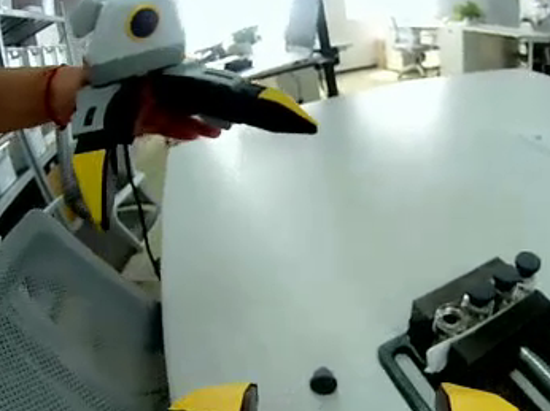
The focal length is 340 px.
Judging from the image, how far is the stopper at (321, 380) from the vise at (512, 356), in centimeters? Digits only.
12.2

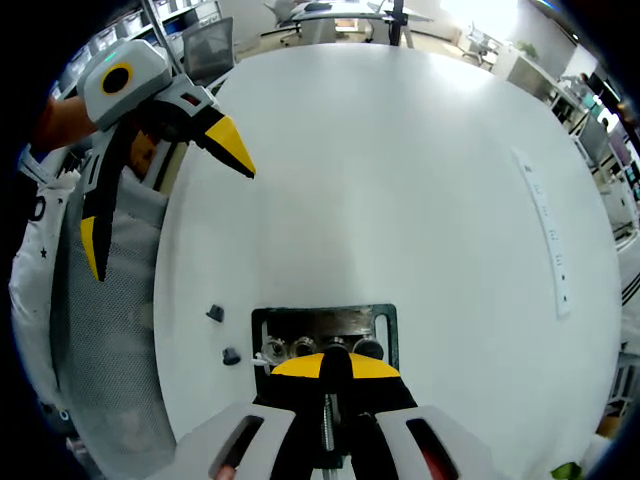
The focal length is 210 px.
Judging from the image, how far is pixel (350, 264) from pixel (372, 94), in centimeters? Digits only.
29.5

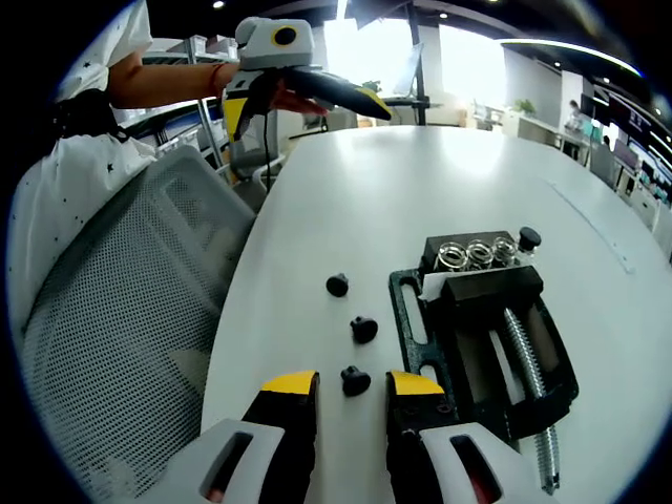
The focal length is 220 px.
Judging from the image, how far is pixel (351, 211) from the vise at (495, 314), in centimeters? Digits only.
20.2

